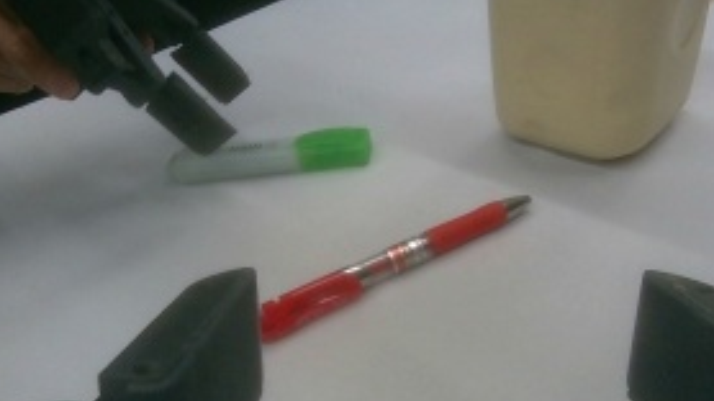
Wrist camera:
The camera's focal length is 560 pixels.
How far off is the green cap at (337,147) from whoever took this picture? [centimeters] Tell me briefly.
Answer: Along the camera's viewing axis, the green cap at (337,147) is 31.5 cm out.
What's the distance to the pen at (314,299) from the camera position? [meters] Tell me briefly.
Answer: In this image, the depth of the pen at (314,299) is roughly 0.227 m.
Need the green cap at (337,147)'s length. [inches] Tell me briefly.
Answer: Along its longest axis, the green cap at (337,147) measures 1.7 in.
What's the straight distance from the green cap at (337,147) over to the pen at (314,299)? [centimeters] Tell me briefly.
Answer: Between the green cap at (337,147) and the pen at (314,299), the distance is 11.9 cm.
